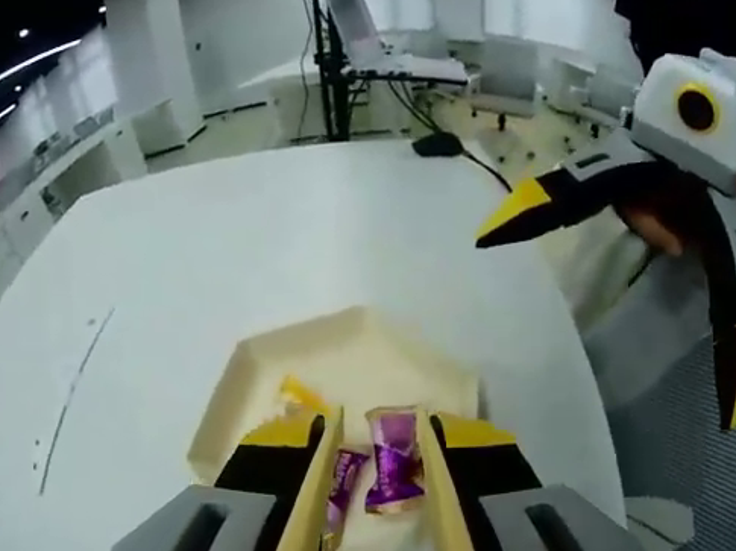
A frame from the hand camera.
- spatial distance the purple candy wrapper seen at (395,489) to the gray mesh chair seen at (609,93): 331 cm
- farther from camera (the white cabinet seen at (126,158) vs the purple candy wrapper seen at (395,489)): the white cabinet
